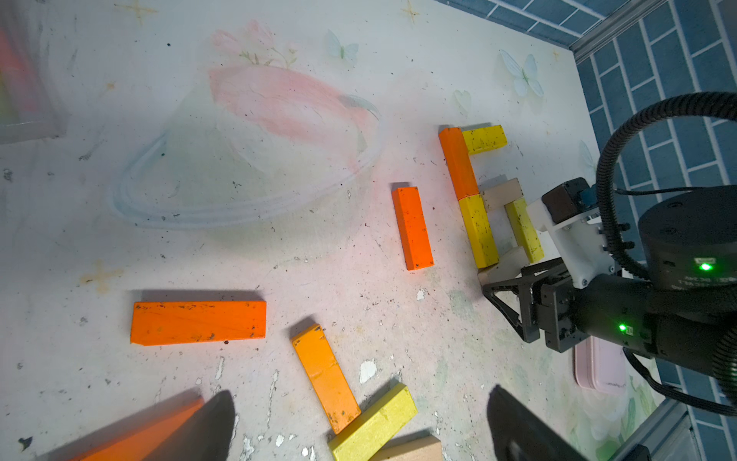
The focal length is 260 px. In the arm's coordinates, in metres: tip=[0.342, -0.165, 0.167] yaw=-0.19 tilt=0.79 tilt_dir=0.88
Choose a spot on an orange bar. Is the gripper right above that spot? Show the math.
Orange bar: at (459, 164)
Where the gripper would land: (285, 340)
Error right in the image ≈ 0.205 m
Error up in the image ≈ 0.194 m
Image right, in the arm's axes = (cos(yaw), sin(yaw)) = (cos(-0.19), sin(-0.19)) = (0.982, -0.189)
Image up, in the arm's axes = (-sin(yaw), cos(yaw)) = (0.189, 0.982)
Move = error right × image right + error up × image up = 0.205 × (0.982, -0.189) + 0.194 × (0.189, 0.982) = (0.238, 0.152) m
Target = tip + move = (0.342, -0.165) + (0.238, 0.152) = (0.580, -0.013) m
Distance to move = √(0.238² + 0.152²) = 0.282 m
Lined up (within 0.02 m)? 0.282 ≥ 0.02, so no
